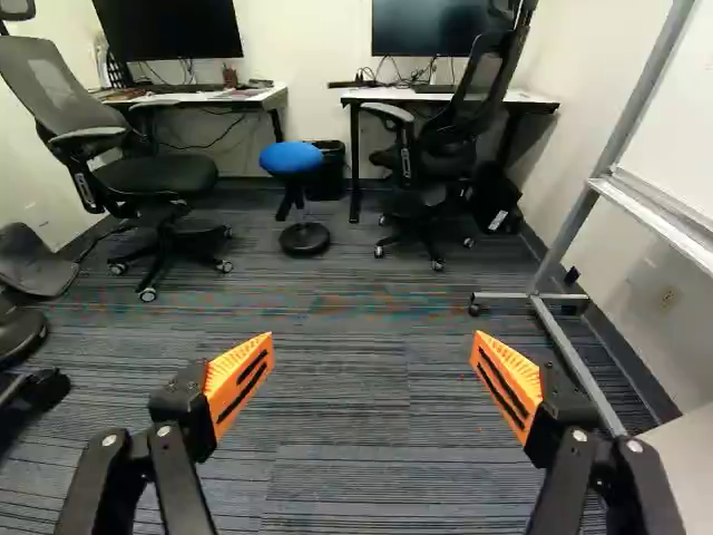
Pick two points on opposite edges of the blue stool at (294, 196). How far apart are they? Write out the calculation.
Actual size ≈ 61.7 cm
Endpoints: (290, 142), (299, 254)
Size in the image = √((299 - 290)² + (254 - 142)²) = 112 px
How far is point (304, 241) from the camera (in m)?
1.67
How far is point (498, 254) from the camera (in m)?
1.73
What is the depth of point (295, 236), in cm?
170.8
